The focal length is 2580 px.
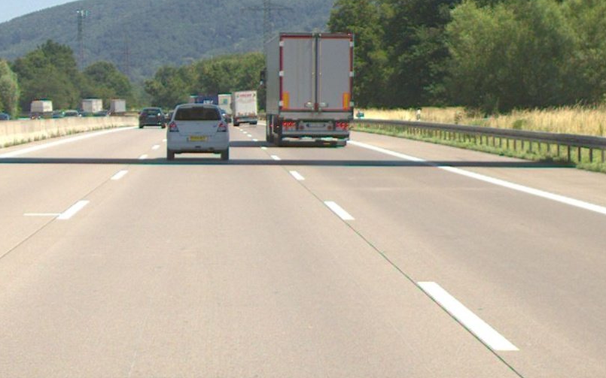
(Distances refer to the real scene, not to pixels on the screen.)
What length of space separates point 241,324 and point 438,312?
164 centimetres

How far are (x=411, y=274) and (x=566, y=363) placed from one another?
7538 mm

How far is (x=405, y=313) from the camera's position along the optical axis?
18505mm

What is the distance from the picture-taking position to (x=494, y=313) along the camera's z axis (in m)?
18.7

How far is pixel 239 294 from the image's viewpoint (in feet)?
66.0

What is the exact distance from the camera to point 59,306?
19040 millimetres

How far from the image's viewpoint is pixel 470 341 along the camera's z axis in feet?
54.2

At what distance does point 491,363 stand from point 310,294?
5.17 m

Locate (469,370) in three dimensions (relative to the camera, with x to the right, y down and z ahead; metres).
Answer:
(0.94, 1.02, 14.65)

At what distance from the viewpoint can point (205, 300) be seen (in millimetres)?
19637

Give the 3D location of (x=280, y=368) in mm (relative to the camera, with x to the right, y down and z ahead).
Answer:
(-127, 1019, 14748)

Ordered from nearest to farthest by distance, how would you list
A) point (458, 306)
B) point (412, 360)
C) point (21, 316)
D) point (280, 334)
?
1. point (412, 360)
2. point (280, 334)
3. point (21, 316)
4. point (458, 306)

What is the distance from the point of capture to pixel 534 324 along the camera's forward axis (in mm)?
17810

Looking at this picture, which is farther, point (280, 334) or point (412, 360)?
point (280, 334)

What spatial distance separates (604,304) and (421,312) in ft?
5.38

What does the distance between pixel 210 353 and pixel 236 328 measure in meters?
1.67

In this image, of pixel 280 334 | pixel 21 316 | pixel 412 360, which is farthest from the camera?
pixel 21 316

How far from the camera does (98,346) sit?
633 inches

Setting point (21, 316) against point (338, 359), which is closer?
point (338, 359)

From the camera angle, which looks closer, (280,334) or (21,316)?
(280,334)

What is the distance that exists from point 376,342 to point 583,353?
136 cm

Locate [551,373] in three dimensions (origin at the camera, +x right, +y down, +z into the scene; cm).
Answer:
(140, 104, 1465)

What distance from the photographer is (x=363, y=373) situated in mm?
14565
